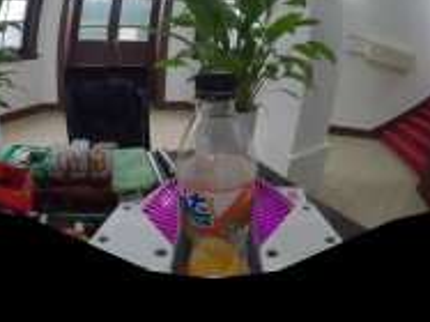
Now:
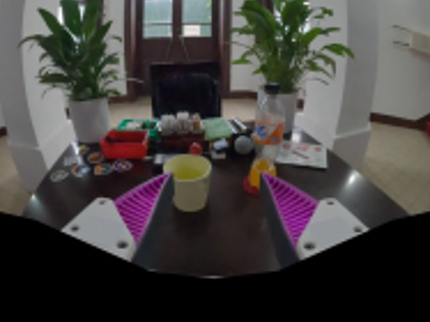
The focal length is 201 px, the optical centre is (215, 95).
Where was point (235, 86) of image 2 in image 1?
[170, 96]
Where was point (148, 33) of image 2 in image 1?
[83, 35]
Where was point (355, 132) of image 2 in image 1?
[312, 149]
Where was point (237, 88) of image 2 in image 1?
[172, 99]
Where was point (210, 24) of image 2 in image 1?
[147, 28]
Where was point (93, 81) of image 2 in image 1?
out of view
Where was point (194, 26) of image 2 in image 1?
[130, 30]
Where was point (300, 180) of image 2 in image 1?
hidden
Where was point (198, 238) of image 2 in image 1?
out of view
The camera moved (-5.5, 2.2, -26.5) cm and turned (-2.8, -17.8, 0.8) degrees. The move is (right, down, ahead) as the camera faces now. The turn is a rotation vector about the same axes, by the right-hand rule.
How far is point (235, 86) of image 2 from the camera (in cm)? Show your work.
In image 1: (170, 96)
Lens distortion: small
Without the rotation = (170, 96) rotated by (2.8, 17.8, -0.8) degrees = (233, 86)
Parallax in x = 233 - 235 = -2 px, too small to triangulate
Depth by eye ≈ 375.2 cm
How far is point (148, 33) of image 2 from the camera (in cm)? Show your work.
In image 1: (83, 35)
Lens distortion: too large to triangulate
Depth by eye ≈ 360.0 cm
